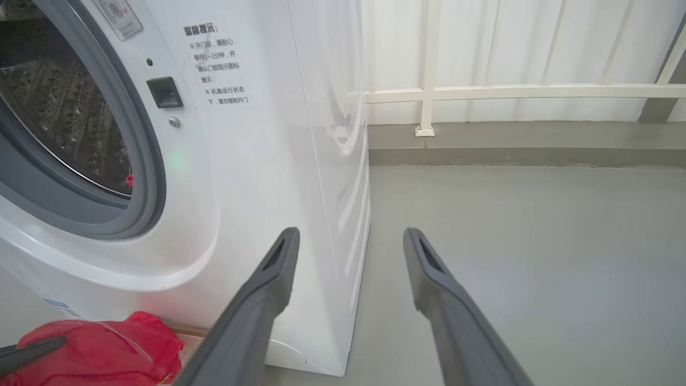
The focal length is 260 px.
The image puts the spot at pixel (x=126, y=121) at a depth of 0.209 m.
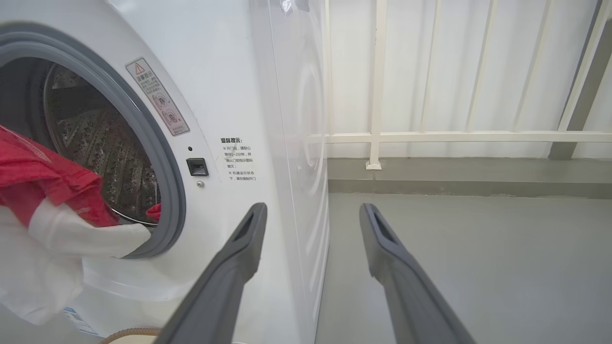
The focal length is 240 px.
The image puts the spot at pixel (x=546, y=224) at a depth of 0.729 m.
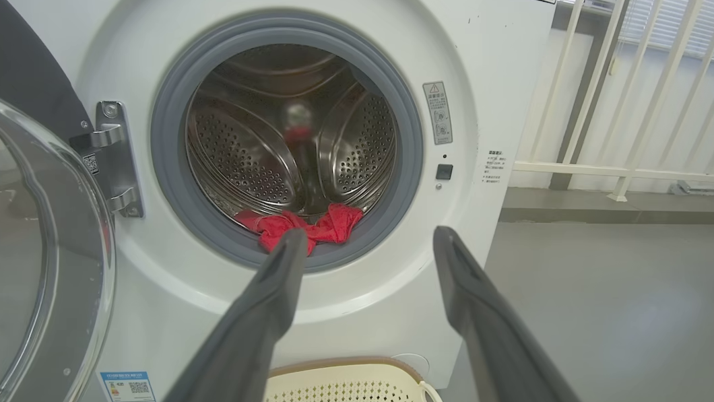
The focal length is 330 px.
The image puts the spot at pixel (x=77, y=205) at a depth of 0.241 m.
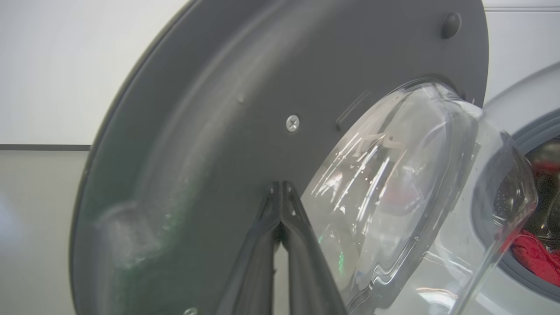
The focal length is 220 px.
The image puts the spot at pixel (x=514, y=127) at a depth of 0.290 m.
